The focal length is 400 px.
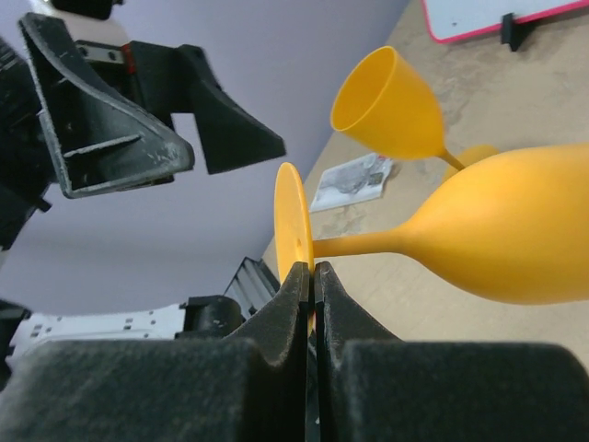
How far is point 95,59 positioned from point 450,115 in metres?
0.402

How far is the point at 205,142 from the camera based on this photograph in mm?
313

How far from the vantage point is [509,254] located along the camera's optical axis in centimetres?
15.9

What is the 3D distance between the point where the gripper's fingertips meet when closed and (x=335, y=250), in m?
0.020

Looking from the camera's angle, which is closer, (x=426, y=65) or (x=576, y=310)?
(x=576, y=310)

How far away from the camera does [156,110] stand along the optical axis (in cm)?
29.4

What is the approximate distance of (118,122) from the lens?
226mm

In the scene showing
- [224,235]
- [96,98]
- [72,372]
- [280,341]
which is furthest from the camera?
[224,235]

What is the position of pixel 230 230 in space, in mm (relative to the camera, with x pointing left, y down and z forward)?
(124, 19, 795)

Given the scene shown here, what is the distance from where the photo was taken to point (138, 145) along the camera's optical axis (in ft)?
0.727

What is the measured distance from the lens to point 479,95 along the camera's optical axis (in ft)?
1.535

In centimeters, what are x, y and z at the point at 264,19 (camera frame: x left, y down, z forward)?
(5.1, -35.1, 70.5)

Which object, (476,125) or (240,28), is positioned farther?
(240,28)

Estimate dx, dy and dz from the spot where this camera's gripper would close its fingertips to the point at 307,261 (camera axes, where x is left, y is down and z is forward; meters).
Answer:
(0.002, -0.003, -0.009)

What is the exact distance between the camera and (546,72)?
1.313ft

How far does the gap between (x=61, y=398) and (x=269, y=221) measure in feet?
2.574

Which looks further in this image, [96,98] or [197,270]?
[197,270]

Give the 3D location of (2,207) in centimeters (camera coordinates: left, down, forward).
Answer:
(23.5, -1.1, 33.2)

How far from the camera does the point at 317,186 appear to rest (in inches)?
28.27

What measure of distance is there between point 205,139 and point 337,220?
33.4 cm

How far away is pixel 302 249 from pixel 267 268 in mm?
605

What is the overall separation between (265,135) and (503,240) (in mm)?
177

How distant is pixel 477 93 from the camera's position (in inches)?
18.63

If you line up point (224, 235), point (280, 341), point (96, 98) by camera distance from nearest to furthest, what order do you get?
point (280, 341), point (96, 98), point (224, 235)

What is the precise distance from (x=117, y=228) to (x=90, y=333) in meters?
0.275

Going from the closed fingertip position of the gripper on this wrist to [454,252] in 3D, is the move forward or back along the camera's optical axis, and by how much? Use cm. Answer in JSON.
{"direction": "forward", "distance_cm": 2.0}

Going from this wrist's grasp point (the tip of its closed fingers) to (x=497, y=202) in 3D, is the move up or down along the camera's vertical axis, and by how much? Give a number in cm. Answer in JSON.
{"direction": "up", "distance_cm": 2.6}
